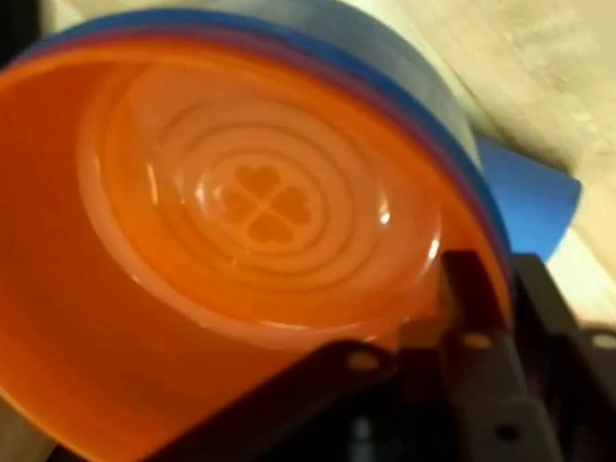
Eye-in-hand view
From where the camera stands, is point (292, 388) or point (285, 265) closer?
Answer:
point (292, 388)
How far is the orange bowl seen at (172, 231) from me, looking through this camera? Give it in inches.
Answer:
about 8.1 inches
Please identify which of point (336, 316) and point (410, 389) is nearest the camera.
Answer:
point (410, 389)
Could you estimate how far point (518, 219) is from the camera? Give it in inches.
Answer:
about 11.0 inches
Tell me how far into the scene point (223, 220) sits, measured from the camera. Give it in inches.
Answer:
about 7.9 inches
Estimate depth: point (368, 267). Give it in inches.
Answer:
about 7.9 inches
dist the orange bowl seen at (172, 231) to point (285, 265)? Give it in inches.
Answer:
about 1.2 inches
